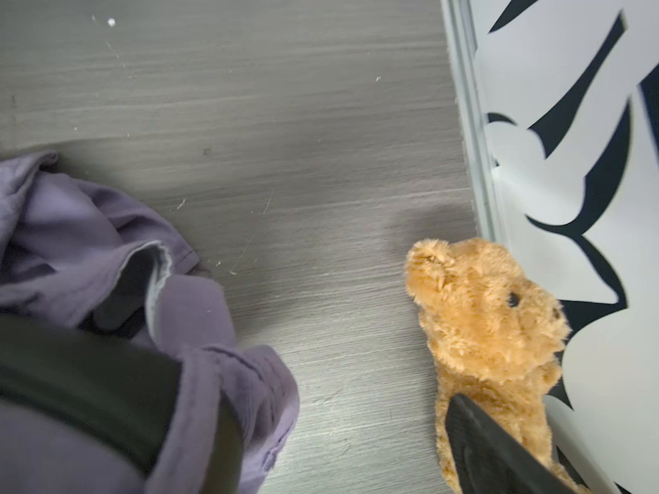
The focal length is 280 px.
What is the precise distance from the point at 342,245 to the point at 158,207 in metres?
0.201

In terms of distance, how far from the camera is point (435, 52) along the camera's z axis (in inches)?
13.53

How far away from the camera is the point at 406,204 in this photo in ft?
1.035

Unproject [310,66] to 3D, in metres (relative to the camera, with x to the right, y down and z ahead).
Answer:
(-0.022, -0.200, 0.331)

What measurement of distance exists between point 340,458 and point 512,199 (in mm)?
332

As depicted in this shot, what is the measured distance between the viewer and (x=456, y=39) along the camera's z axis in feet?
1.142

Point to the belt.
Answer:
[59, 376]

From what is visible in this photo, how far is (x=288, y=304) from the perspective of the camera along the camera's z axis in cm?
29.5

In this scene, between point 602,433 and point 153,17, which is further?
point 153,17

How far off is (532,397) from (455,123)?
0.908 ft

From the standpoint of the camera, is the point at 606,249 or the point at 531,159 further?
the point at 531,159

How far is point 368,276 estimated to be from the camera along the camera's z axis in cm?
30.3

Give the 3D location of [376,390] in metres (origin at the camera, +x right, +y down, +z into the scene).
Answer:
(0.050, 0.141, 0.288)

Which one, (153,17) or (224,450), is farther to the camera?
(153,17)

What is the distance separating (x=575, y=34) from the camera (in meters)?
0.272

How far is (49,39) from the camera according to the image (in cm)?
31.9

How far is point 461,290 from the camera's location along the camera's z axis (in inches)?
9.21

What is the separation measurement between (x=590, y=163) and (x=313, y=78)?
302 millimetres
